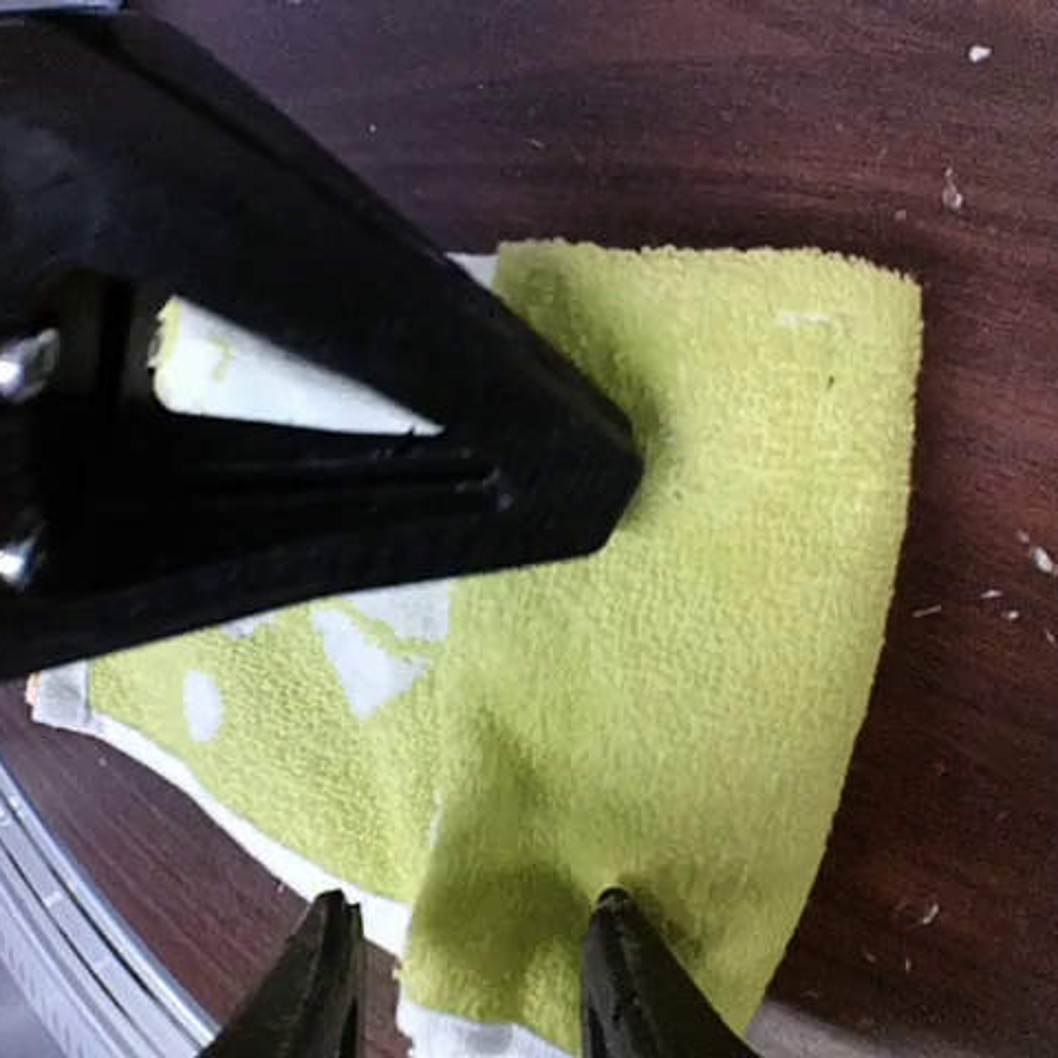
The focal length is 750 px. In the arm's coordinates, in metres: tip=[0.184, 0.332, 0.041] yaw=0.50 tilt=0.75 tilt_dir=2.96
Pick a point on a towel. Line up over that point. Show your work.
Towel: at (479, 750)
Where the gripper would land: (492, 909)
Error right in the picture ≈ -0.005 m
Error up in the picture ≈ 0.023 m
Picture right, in the arm's axes = (cos(yaw), sin(yaw)) = (cos(0.50), sin(0.50)) = (0.878, 0.479)
Picture up, in the arm's axes = (-sin(yaw), cos(yaw)) = (-0.479, 0.878)
Move = error right × picture right + error up × picture up = -0.005 × (0.878, 0.479) + 0.023 × (-0.479, 0.878) = (-0.015, 0.018) m
Goal = tip + move = (0.184, 0.332) + (-0.015, 0.018) = (0.169, 0.350) m
Length of the move = √((-0.015)² + 0.018²) = 0.023 m
Already lined up (within 0.02 m)? 0.023 ≥ 0.02, so no
